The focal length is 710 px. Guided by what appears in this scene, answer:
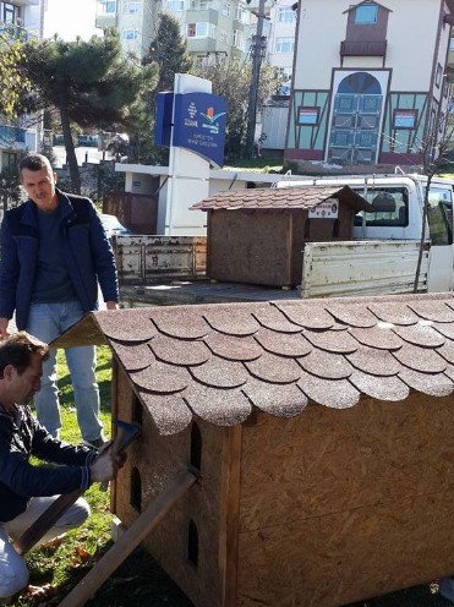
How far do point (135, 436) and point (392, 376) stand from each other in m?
1.23

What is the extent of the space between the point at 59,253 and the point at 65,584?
213 centimetres

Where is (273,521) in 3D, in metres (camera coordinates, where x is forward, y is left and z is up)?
(2.82, -0.19, -0.88)

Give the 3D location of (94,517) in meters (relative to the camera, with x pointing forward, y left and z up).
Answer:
(4.18, 0.80, -1.29)

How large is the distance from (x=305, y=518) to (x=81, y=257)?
98.7 inches

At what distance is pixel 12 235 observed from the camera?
4584 millimetres

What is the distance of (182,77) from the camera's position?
13.2m

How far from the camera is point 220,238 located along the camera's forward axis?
25.5 ft

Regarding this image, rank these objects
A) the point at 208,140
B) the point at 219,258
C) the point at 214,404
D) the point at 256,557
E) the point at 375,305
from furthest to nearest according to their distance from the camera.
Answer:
1. the point at 208,140
2. the point at 219,258
3. the point at 375,305
4. the point at 256,557
5. the point at 214,404

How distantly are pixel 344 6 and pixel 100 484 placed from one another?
1568 inches

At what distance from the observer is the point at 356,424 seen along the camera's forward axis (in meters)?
2.96

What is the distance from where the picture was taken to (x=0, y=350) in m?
3.06

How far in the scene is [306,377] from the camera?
8.61 ft

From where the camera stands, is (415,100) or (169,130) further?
(415,100)

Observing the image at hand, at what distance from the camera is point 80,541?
3.90 metres

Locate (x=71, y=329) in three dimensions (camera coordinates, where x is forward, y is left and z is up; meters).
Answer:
(3.15, 0.70, -0.12)

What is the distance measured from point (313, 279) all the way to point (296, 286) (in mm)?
382

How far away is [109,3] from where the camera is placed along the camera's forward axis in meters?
67.4

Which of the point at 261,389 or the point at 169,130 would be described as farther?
the point at 169,130

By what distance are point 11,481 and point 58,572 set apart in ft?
3.09

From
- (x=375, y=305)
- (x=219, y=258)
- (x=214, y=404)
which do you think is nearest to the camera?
(x=214, y=404)

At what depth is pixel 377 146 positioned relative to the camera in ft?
123

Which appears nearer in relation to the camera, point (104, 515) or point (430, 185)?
point (104, 515)
